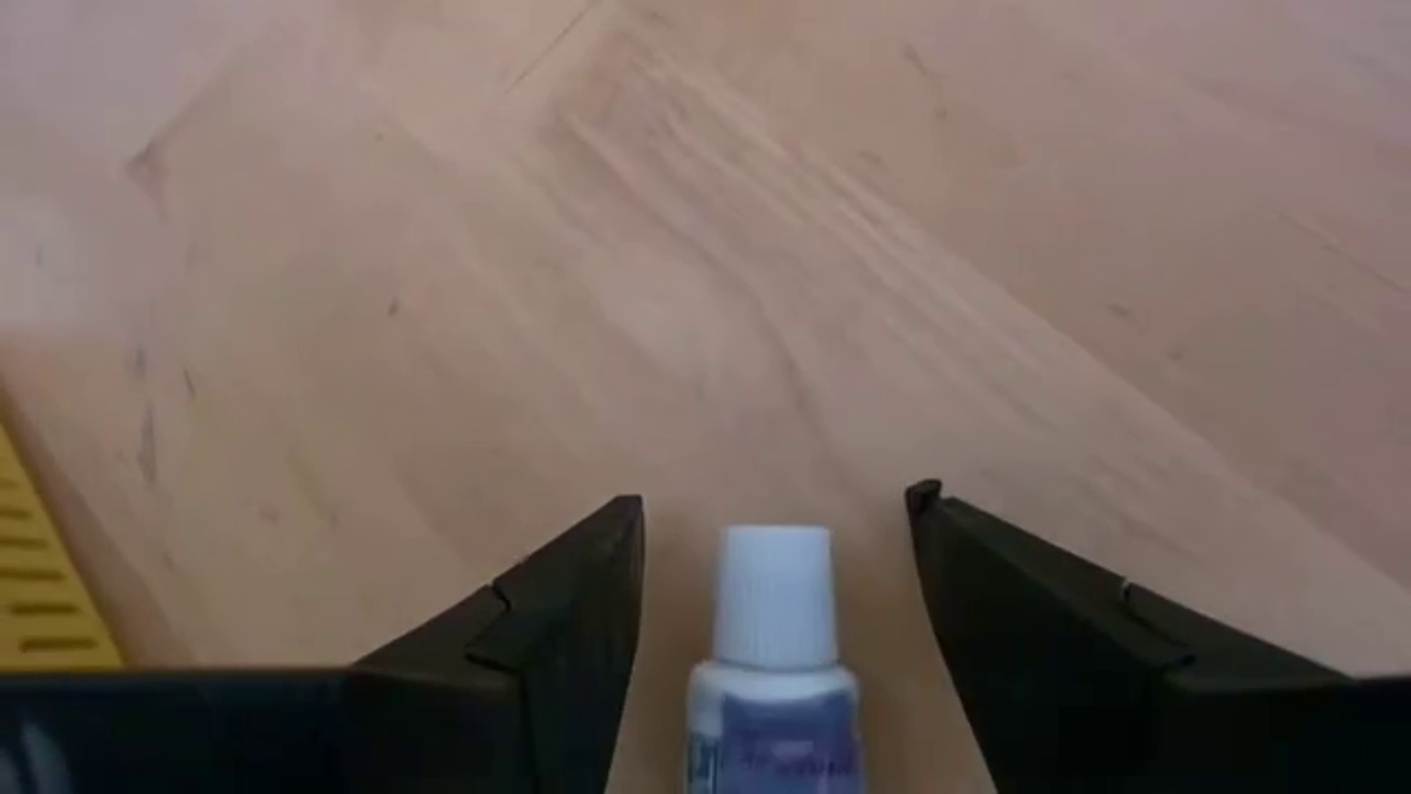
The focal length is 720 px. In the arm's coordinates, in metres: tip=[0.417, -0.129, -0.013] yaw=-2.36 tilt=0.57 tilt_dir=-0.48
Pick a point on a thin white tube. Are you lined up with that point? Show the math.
Thin white tube: pixel (770, 640)
Spot straight below the gripper: (777, 523)
Offset right in the image ≈ 0.001 m
Offset up in the image ≈ -0.014 m
Image right, in the arm's axes = (cos(yaw), sin(yaw)) = (cos(-2.36), sin(-2.36)) = (-0.710, -0.704)
Image up, in the arm's axes = (-sin(yaw), cos(yaw)) = (0.704, -0.710)
Move = offset right × image right + offset up × image up = 0.001 × (-0.710, -0.704) + (-0.014) × (0.704, -0.710) = (-0.011, 0.009) m
Target = tip + move = (0.417, -0.129) + (-0.011, 0.009) = (0.406, -0.120) m
Distance to move = √((-0.011)² + 0.009²) = 0.014 m
Lined up (within 0.02 m)? 0.014 < 0.02, so yes
